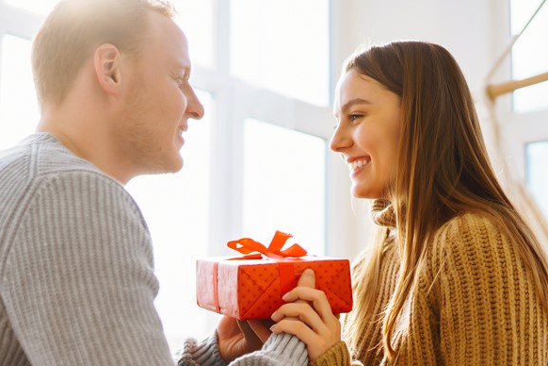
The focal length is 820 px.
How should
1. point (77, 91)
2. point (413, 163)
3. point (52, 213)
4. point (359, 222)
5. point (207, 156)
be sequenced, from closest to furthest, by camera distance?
point (52, 213), point (77, 91), point (413, 163), point (207, 156), point (359, 222)

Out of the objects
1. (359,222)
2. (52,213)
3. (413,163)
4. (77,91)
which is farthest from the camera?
(359,222)

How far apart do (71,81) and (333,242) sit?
85.5 inches

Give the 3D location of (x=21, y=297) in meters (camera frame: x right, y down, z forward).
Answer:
(-0.24, 0.11, 0.75)

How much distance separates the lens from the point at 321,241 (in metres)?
3.12

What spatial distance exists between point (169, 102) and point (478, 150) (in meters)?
0.49

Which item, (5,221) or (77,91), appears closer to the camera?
(5,221)

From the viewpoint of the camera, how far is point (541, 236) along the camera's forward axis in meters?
2.25

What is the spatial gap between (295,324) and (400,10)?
240 centimetres

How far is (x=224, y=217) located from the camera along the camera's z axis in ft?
8.76

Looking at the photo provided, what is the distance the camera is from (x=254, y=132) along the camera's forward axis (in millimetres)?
2861

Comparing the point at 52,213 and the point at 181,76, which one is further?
the point at 181,76

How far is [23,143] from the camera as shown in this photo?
0.94 meters

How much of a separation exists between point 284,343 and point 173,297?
1499 millimetres

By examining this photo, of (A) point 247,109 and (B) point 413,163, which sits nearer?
(B) point 413,163

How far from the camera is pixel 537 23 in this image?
2980 millimetres

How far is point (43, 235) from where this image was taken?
0.77 m

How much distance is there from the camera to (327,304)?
1041 mm

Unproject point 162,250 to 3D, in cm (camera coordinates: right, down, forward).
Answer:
(-34, 20, 243)

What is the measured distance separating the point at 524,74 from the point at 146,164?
7.07 feet

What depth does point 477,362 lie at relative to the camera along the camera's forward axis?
1044mm

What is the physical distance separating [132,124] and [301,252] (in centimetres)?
29

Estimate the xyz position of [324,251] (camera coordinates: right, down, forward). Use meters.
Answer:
(0.19, 0.26, 3.11)
